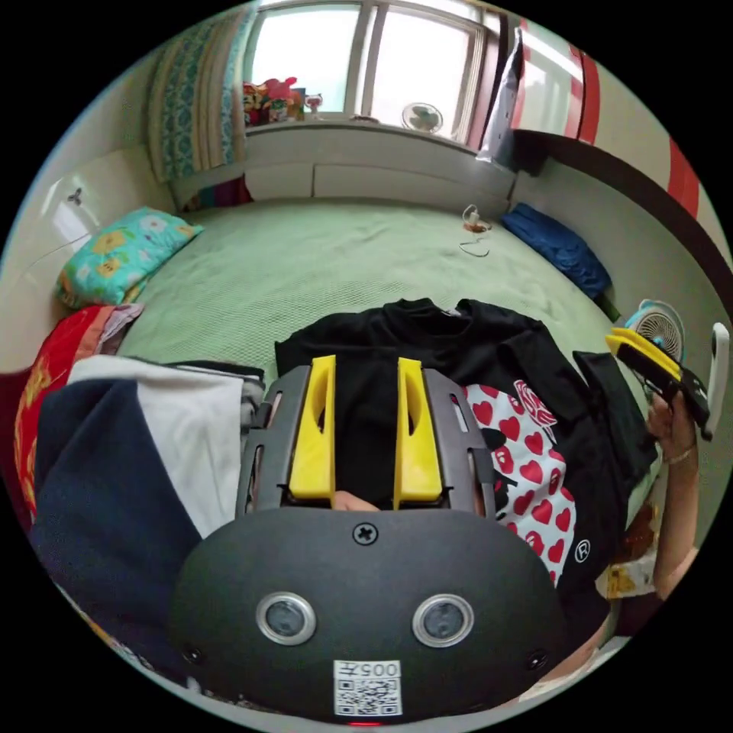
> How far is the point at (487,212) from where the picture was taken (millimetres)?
I'd say 1238 mm.
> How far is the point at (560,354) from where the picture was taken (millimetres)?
I'd say 380 mm.
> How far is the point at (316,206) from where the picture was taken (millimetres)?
I'd say 903 mm.
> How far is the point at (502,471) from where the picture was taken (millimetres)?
I'd say 259 mm.
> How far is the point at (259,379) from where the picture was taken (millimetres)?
I'd say 284 mm.
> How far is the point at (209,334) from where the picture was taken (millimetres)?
I'd say 347 mm.
